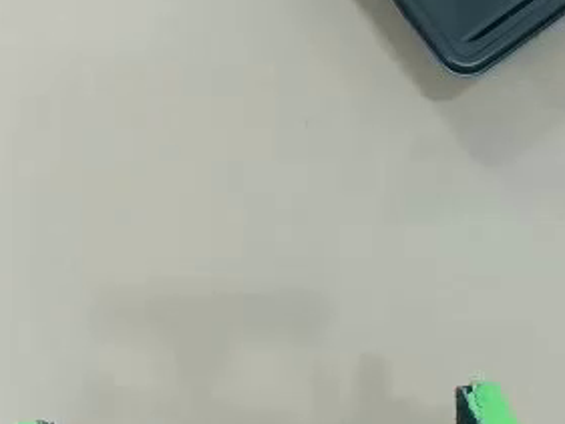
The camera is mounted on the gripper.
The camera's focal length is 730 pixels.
1. Report the depth value at the spot at pixel (435, 246). Round it.
0.25 m.
2. Estimate depth: the spot at pixel (153, 181). Round it.
0.26 m.
3. Let me check the distance from the spot at pixel (153, 181) to the spot at pixel (435, 246). Round it.
0.10 m.
4. Judge whether the spot at pixel (296, 412) lies more than 0.1 m away from the camera. Return a boolean.
True
